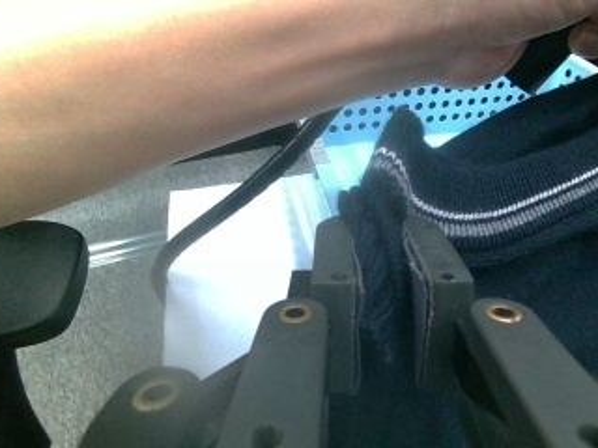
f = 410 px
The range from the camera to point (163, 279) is 311 millimeters.
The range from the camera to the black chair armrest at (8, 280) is 251 millimeters.
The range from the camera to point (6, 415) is 331 millimeters.
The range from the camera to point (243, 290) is 300 millimeters.
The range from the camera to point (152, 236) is 1316 millimeters.
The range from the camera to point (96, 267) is 1239 millimeters.
